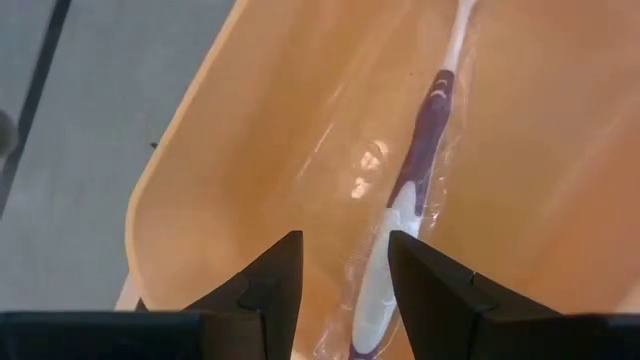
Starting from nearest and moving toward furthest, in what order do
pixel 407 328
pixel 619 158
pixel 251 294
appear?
pixel 251 294
pixel 407 328
pixel 619 158

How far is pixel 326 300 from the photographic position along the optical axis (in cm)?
15.2

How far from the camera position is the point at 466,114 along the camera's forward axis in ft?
0.467

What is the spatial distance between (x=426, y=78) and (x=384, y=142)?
34mm

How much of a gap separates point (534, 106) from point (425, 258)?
0.100 meters

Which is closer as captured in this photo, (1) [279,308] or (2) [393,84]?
(1) [279,308]

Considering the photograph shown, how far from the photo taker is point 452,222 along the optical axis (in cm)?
14.4

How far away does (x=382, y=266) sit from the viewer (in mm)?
129

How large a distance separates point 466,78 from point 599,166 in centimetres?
6.5

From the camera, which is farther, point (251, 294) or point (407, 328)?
point (407, 328)

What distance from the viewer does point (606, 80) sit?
0.431 ft

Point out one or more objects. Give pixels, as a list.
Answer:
- purple-and-white toothbrush (406, 195)

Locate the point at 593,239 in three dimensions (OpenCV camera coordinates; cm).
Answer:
(11.5, 2.4, 13.6)

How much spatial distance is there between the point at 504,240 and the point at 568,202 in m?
0.030

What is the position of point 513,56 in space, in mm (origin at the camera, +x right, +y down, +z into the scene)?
(82, -54, 137)

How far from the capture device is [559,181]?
13.6cm

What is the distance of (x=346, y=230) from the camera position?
157 mm

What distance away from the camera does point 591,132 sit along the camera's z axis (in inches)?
5.25
